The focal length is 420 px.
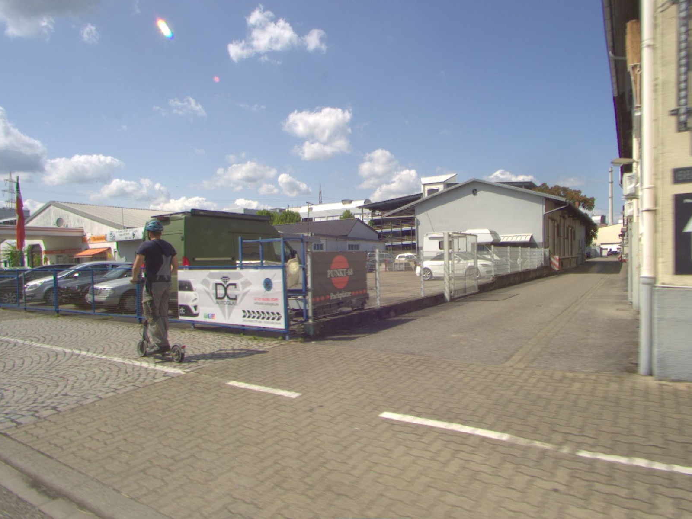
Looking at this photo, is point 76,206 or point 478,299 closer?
point 478,299

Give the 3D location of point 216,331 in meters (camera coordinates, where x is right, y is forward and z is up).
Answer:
(-2.59, 8.66, -1.39)

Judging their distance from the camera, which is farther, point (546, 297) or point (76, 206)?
point (76, 206)

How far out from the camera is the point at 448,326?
8735 millimetres

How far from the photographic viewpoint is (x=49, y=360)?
21.7 feet

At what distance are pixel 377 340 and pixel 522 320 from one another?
3.91 m

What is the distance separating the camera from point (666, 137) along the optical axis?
4.30 metres

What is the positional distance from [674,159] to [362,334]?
211 inches

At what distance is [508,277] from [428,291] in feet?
30.3

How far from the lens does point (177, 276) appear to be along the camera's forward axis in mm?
6333

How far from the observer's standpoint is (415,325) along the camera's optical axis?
8.90 metres

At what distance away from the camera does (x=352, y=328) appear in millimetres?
8620

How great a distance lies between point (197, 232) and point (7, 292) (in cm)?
1115

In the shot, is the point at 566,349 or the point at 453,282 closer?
the point at 566,349

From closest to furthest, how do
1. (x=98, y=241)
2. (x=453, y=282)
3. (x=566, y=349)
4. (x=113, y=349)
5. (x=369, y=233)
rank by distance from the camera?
(x=566, y=349), (x=113, y=349), (x=453, y=282), (x=98, y=241), (x=369, y=233)

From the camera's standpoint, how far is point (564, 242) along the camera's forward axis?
40.5m

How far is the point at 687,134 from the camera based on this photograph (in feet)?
13.8

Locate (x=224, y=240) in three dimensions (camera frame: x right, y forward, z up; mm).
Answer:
(-3178, 11302, 472)

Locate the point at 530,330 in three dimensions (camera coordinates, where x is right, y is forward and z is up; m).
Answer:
(3.54, 7.96, -1.31)

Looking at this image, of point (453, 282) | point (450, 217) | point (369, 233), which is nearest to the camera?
point (453, 282)

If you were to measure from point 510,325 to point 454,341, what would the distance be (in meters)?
2.16

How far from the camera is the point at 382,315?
9.81m

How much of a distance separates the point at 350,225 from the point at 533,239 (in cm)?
4015
